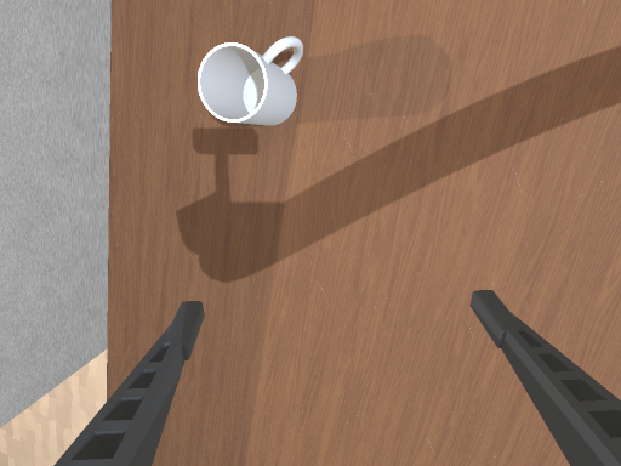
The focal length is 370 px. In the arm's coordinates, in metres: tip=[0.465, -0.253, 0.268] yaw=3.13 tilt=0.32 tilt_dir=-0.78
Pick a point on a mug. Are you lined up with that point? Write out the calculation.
Mug: at (243, 83)
Spot straight below the gripper: (377, 182)
Gap right in the picture ≈ -0.164 m
Gap up in the picture ≈ 0.124 m
Picture right, in the arm's axes = (cos(yaw), sin(yaw)) = (cos(3.13), sin(3.13)) = (-1.000, 0.012)
Picture up, in the arm's axes = (-sin(yaw), cos(yaw)) = (-0.012, -1.000)
Move = gap right × picture right + gap up × picture up = -0.164 × (-1.000, 0.012) + 0.124 × (-0.012, -1.000) = (0.163, -0.126) m
Target = tip + move = (0.465, -0.253) + (0.163, -0.126) = (0.628, -0.379) m
Distance to move = √(0.163² + (-0.126)²) = 0.206 m
Lined up (within 0.02 m)? 0.206 ≥ 0.02, so no
